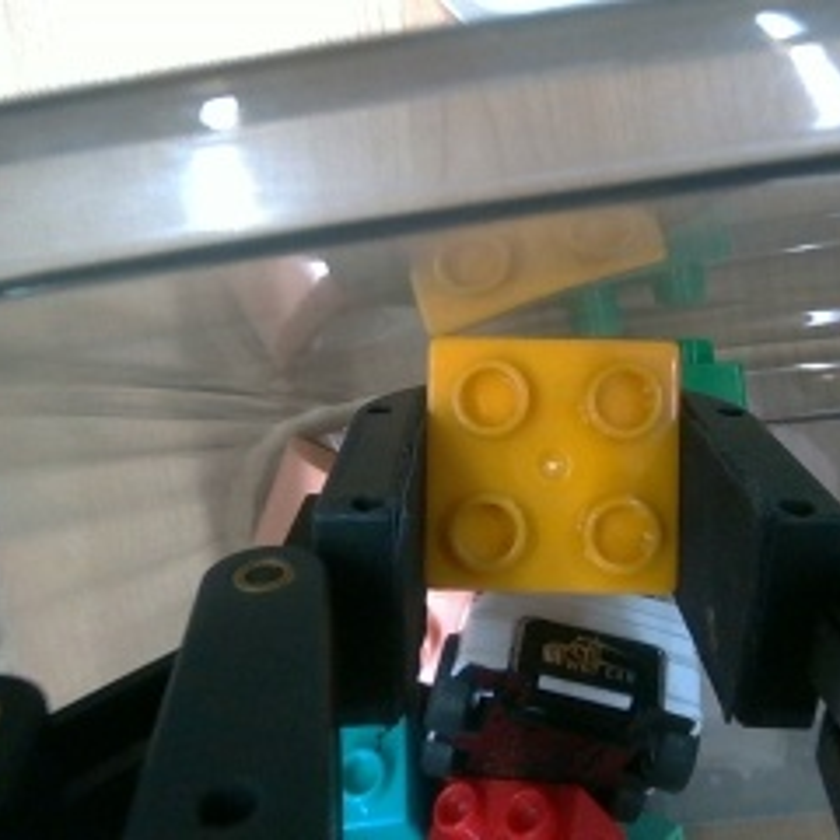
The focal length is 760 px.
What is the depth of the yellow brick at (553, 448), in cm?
10.1
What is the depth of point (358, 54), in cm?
16.6
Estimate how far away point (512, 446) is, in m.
0.10
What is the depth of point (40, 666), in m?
0.18
